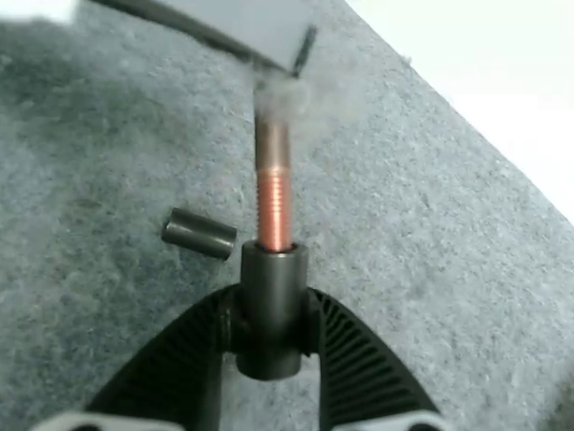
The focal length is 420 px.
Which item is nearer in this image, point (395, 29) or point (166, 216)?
point (166, 216)

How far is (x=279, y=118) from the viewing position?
13.3 centimetres

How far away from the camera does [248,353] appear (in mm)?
116

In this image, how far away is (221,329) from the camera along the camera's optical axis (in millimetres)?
109

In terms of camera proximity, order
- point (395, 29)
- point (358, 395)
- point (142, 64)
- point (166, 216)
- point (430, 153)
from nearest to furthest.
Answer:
point (358, 395), point (166, 216), point (142, 64), point (430, 153), point (395, 29)

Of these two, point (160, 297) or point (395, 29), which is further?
point (395, 29)

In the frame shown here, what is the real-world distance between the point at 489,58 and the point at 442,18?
6.4 cm

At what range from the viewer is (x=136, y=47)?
11.18 inches

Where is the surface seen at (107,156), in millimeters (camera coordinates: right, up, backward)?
(-94, 31, -222)

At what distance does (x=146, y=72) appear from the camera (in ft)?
0.90

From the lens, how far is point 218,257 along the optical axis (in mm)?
211

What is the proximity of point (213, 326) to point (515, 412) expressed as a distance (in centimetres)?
21.8

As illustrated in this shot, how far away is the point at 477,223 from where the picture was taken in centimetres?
33.9

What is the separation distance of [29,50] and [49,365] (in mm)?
181

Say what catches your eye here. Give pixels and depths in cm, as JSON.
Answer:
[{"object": "spare sleeve", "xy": [200, 233], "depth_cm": 20.4}]

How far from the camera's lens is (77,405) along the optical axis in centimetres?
15.4

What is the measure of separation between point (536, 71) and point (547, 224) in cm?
14.4

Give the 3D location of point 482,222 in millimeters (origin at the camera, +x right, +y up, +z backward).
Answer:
(160, -6, -343)
